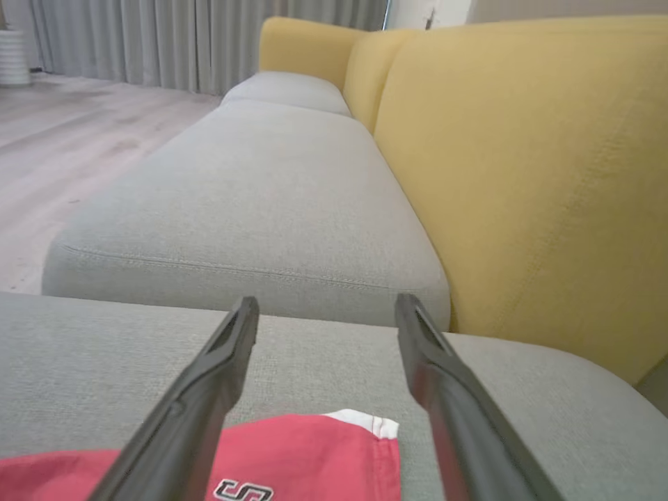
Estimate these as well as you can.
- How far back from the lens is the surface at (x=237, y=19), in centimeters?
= 292.0
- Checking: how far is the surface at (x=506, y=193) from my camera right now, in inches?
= 18.1
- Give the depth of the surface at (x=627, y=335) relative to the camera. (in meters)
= 0.442
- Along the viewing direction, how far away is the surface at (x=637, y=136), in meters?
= 0.337
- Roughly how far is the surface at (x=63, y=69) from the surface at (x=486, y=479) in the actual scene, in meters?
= 4.107
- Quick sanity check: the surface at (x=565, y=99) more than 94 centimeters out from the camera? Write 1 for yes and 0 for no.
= 0
